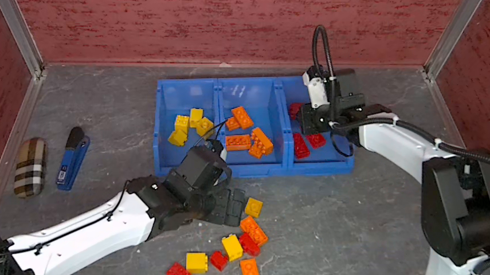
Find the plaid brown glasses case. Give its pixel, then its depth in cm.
(31, 156), 100.1 cm
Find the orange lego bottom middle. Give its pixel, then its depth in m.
(250, 271), 0.857 m
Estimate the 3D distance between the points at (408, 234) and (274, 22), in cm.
62.0
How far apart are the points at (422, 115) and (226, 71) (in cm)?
55.6
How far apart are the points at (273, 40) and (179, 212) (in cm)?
71.4
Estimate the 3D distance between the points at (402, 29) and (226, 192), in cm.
75.3
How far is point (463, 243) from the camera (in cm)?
51.5
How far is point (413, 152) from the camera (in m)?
0.59
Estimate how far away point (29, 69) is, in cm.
125.5
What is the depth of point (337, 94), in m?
0.79
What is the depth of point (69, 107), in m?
1.15
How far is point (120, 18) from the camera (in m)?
1.14
